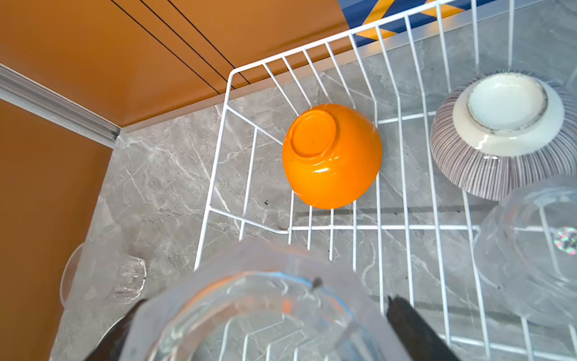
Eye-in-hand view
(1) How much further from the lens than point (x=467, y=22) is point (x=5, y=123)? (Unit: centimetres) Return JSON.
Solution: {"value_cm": 17.6}
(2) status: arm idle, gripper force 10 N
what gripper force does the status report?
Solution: The status reports a gripper force of 10 N.
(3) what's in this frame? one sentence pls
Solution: A wrist-camera view of a white wire dish rack on a grey marbled surface, with upside-down bowls on the rack and clear cups or glasses nearby.
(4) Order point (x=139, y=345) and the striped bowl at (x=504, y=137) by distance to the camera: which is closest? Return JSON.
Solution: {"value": "point (x=139, y=345)"}
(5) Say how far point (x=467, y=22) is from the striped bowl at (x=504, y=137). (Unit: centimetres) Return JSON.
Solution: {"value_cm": 21.2}
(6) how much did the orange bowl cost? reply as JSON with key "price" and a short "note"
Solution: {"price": null, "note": "can't tell the price from a photo"}
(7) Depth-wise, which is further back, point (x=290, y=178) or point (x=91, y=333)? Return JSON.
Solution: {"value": "point (x=91, y=333)"}
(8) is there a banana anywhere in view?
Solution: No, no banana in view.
